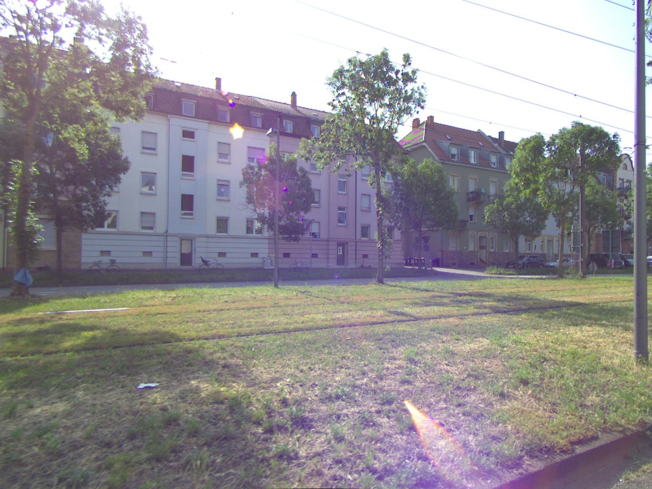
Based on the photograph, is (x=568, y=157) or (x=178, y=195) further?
(x=178, y=195)

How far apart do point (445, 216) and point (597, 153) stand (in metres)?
12.6

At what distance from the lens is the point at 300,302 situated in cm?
1008

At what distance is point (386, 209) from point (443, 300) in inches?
281

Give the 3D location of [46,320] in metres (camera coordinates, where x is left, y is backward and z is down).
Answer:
(5.26, -7.47, 1.36)

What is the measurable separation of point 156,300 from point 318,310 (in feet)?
15.0

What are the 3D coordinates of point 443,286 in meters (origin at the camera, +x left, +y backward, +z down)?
(-4.44, -15.23, 1.53)

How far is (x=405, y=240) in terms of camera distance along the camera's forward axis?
5244 cm

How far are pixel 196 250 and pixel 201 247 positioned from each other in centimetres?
48

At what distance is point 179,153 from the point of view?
3292 cm

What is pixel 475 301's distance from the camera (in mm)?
10263

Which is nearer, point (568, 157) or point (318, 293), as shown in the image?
point (318, 293)

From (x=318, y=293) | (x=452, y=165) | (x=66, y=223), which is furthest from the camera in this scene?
(x=452, y=165)

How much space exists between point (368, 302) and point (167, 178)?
88.5 feet

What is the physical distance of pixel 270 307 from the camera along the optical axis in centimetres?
933

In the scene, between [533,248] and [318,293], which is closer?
[318,293]

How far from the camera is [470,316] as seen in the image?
7.91 m

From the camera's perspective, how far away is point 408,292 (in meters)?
12.6

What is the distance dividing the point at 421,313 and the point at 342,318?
1.89m

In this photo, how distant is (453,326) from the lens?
273 inches

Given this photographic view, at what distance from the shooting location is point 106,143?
2116cm

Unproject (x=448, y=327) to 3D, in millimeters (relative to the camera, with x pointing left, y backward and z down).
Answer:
(-2079, -6869, 1355)

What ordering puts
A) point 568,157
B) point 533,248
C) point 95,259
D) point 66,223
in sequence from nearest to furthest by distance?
1. point 568,157
2. point 66,223
3. point 95,259
4. point 533,248
